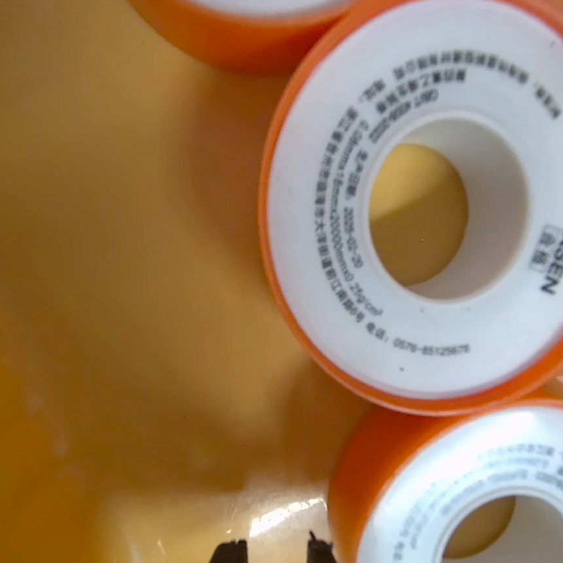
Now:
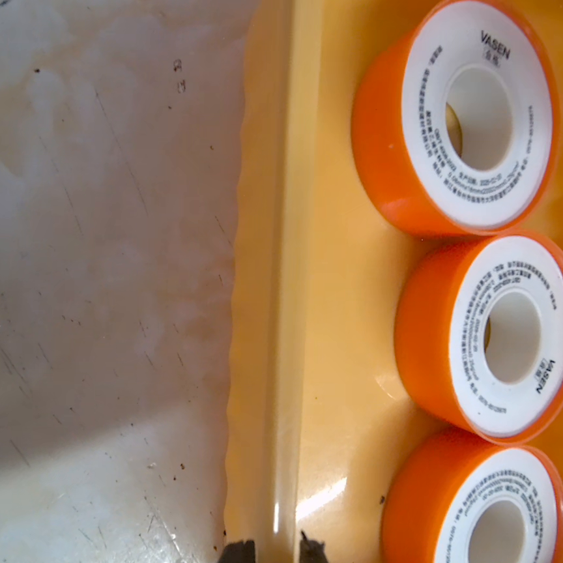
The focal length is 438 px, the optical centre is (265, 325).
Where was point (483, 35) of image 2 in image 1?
out of view
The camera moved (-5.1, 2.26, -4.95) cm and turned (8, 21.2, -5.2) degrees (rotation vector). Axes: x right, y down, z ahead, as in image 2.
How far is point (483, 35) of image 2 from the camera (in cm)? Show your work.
Same point in image 1: out of view, so can't triangulate
Estimated depth ≈ 13.9 cm
